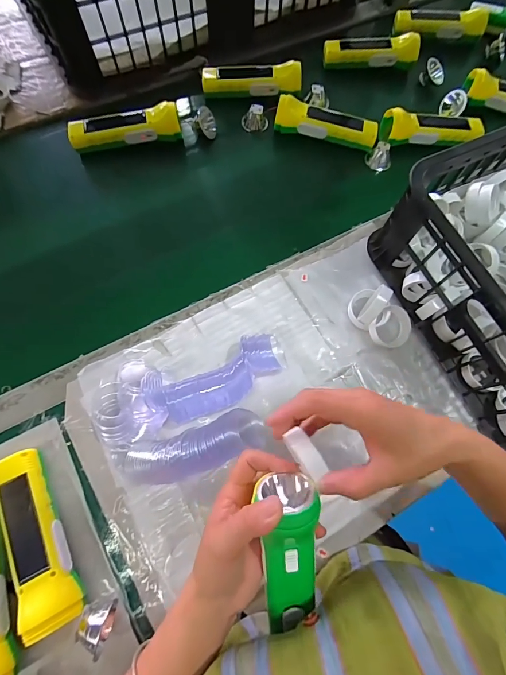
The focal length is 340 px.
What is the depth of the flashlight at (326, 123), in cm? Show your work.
Edges: (276, 111), (377, 134)
Actual size ~ 16.4 cm
Apparent size = sqrt((377 - 276)**2 + (134 - 111)**2) = 104 px
Distance from the camera = focal length * actual size / apparent size = 340 * 16.4 / 104 = 53.6 cm
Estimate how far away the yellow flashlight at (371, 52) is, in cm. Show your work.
Edges: (323, 51), (420, 49)
Actual size ~ 17.1 cm
Apparent size = sqrt((420 - 323)**2 + (51 - 49)**2) = 97 px
Distance from the camera = focal length * actual size / apparent size = 340 * 17.1 / 97 = 59.9 cm
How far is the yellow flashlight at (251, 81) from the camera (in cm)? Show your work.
Edges: (201, 85), (302, 76)
Actual size ~ 16.7 cm
Apparent size = sqrt((302 - 201)**2 + (85 - 76)**2) = 101 px
Distance from the camera = focal length * actual size / apparent size = 340 * 16.7 / 101 = 56.2 cm
